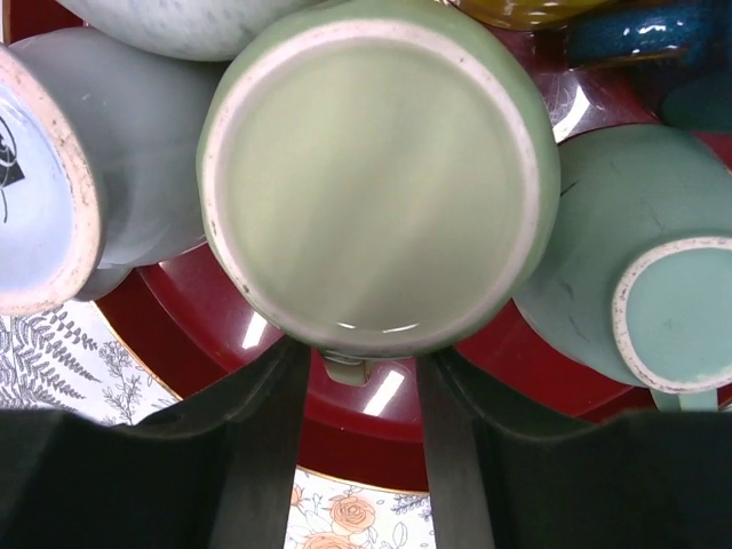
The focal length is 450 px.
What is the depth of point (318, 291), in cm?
10.1
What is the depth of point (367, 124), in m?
0.09
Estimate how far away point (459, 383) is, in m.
0.09
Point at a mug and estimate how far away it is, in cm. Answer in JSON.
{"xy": [626, 294], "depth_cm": 12.1}
